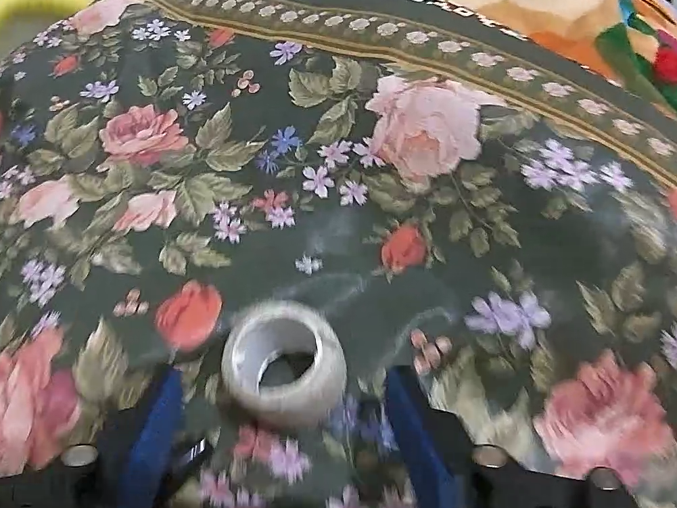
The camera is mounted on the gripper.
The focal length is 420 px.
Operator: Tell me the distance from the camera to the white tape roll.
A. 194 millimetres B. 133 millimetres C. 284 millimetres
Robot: B
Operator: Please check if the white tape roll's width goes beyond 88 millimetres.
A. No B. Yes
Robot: A
